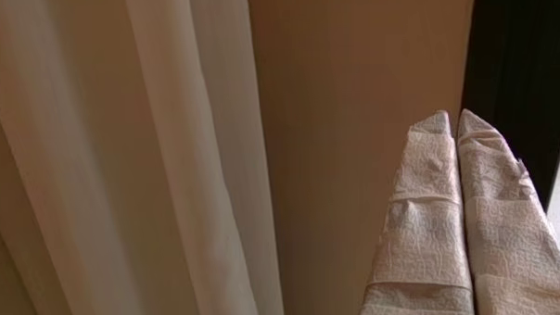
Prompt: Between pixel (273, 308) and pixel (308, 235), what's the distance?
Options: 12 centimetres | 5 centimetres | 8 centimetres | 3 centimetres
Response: 8 centimetres

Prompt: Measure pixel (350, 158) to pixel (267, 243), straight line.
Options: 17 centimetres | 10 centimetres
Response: 10 centimetres

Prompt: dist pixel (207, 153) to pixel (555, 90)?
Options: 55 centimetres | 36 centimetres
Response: 36 centimetres

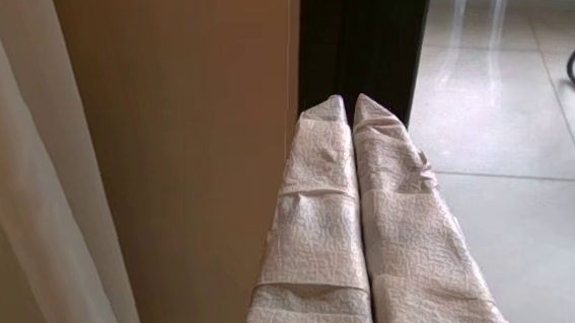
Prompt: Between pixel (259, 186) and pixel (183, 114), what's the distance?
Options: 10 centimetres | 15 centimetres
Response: 10 centimetres

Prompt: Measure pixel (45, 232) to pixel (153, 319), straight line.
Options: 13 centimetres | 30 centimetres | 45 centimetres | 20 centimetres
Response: 30 centimetres

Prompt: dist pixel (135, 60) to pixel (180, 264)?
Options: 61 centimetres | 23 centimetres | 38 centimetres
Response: 23 centimetres

